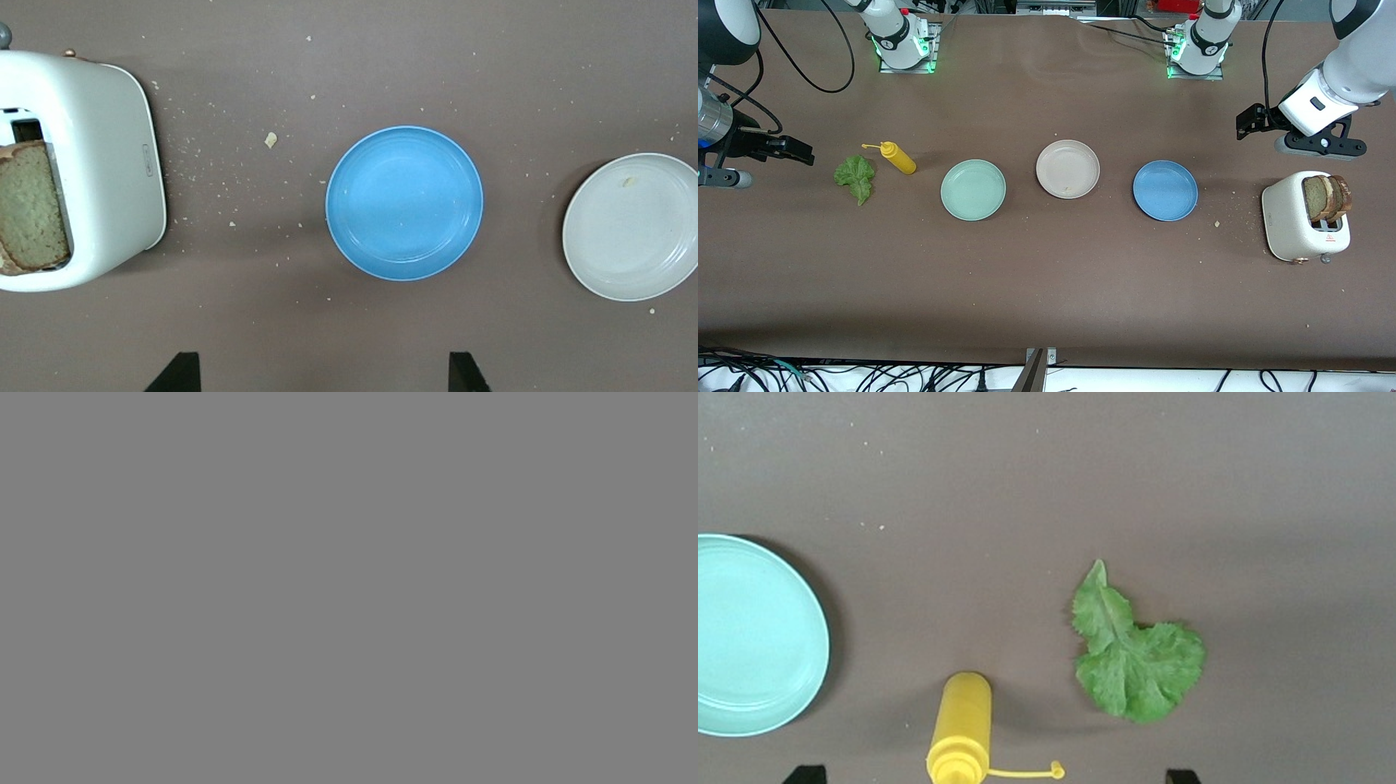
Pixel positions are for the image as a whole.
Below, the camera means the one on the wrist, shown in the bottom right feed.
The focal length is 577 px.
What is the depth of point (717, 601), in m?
0.54
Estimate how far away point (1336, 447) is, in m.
0.53
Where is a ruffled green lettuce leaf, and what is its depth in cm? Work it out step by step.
Pixel: (1137, 661)
Opposite edges: (1073, 612), (1182, 696)
Apparent size = sqrt((1182 - 1073)**2 + (696 - 612)**2) = 138 px
Actual size ~ 14.1 cm
Distance from the camera = focal length * actual size / apparent size = 577 * 14.1 / 138 = 59.0 cm
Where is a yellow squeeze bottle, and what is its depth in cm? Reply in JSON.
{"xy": [962, 734], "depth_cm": 45.0}
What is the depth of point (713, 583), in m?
0.54
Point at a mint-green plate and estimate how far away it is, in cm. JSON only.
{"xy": [719, 636], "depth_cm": 55.1}
